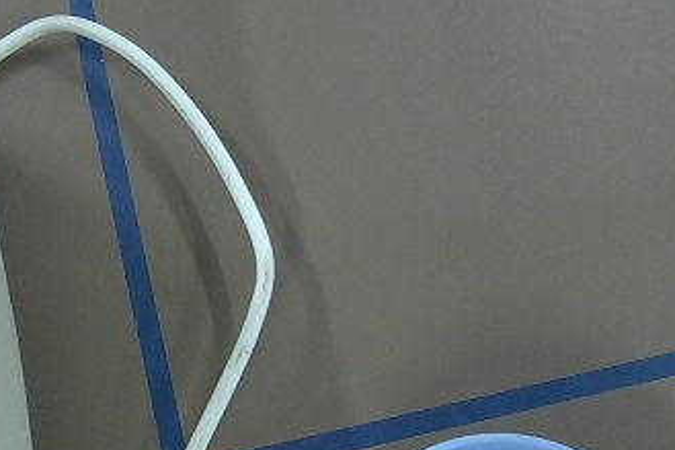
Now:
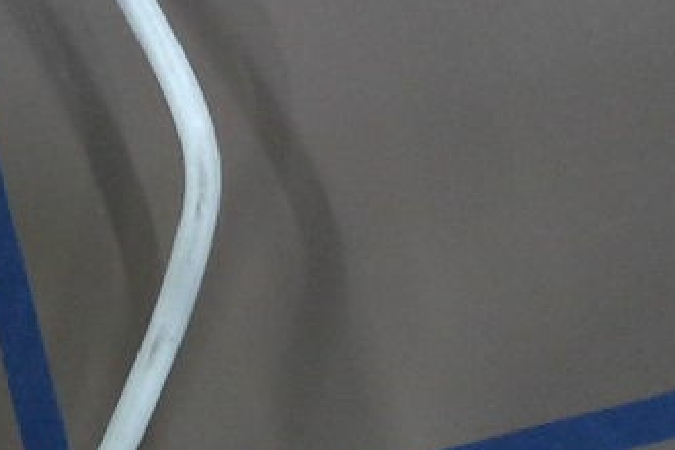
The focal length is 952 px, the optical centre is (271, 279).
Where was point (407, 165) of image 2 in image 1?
[364, 270]
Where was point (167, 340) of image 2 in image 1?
[245, 352]
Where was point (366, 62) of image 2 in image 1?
[344, 215]
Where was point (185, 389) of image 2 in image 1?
[243, 383]
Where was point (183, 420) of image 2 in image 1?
[241, 400]
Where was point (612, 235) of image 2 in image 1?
[467, 311]
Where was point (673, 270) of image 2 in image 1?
[498, 330]
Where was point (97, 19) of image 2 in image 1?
[202, 184]
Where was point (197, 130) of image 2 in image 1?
[264, 248]
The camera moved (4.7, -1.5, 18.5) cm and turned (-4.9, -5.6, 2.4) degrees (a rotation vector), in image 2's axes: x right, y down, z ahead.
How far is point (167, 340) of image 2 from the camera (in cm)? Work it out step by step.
Match in image 1: (245, 352)
Lens distortion: small
With the camera's turn undone = (245, 352) rotated by (4.9, 5.6, -2.4) degrees = (340, 270)
Disparity in x = 340 − 167 = 173 px
Pixels from centre = 340 − 271 = 69 px
Depth = (focal length × move right − pixels from centre × move ahead) / disparity = (952 × 4.7 − 69 × 18.5) / 173 = (4474.4 − 1276.5) / 173 = 3197.9 / 173 = 18.5 cm
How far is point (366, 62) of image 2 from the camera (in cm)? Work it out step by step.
Match in image 1: (344, 215)
Lens distortion: small
With the camera's turn undone = (344, 215) rotated by (4.9, 5.6, -2.4) degrees = (435, 126)
Disparity in x = 435 − 366 = 69 px
Pixels from centre = 435 − 271 = 164 px
Depth = (focal length × move right − pixels from centre × move ahead) / disparity = (952 × 4.7 − 164 × 18.5) / 69 = (4474.4 − 3034) / 69 = 1440.4 / 69 = 20.9 cm
